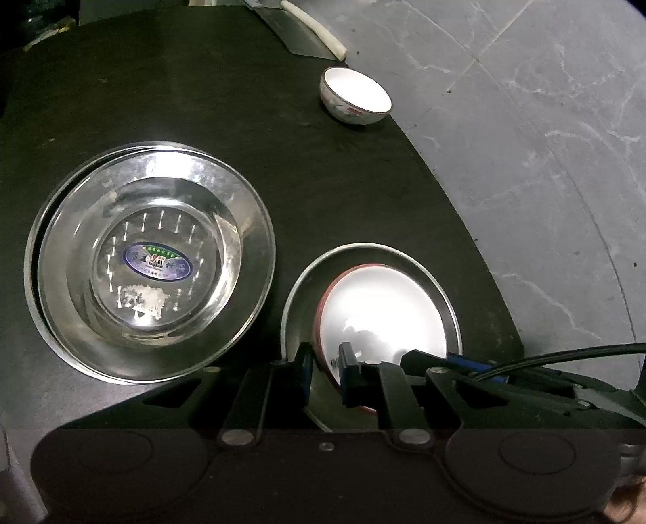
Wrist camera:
### Between the black table seen at (x=242, y=120) and the small patterned porcelain bowl seen at (x=355, y=96), how much farther out is the latter (cm)? No need to be exact. Format: JSON
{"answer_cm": 6}

### In the actual world, the cleaver seen at (x=294, y=32) is how far from the black table seen at (x=242, y=120) (cm)? No need to be exact. Format: JSON
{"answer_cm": 27}

### The cleaver seen at (x=294, y=32) vs the point at (x=366, y=323): is the first one farther from the camera? Format: JSON
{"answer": true}

### Distance of the point at (x=464, y=335) from the lens (cm)? No need to be exact. Format: JSON
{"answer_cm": 27}

### closer one? the point at (x=163, y=305) / the point at (x=306, y=250)
Format: JSON
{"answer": "point at (x=163, y=305)"}

### Please tell me the depth of the point at (x=217, y=79) as seen from the camera. Measure in cm. No need to be exact. Format: JSON
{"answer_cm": 27}

### Estimate the camera's range to the point at (x=183, y=225). Measure in cm. No need to be exact. Format: JSON
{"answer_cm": 19}

